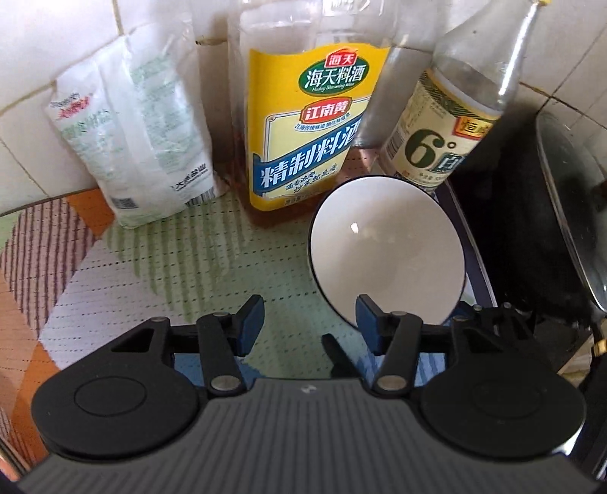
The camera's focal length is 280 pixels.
In this image, the depth of the point at [414, 138] is roughly 19.6 centimetres.
From the viewpoint of this photo, the point at [332, 375] is 20.2 centimetres away.
Of the point at [175, 132] and the point at [290, 11], the one with the larger depth is the point at [175, 132].
Subtracting the depth of the point at [202, 260] from that of the point at [485, 273] gives 4.2 centimetres.
The scene depth at the point at [205, 242] is 22.7 centimetres.
The distance from the point at [290, 11] to the point at [175, 132] is 10.8 centimetres.
